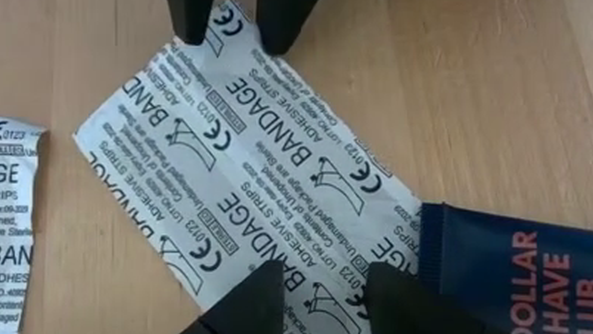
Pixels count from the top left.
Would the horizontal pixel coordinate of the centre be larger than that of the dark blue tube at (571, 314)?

no

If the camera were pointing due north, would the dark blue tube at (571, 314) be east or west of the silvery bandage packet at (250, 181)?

east

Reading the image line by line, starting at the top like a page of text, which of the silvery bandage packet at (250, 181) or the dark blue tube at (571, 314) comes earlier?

the silvery bandage packet

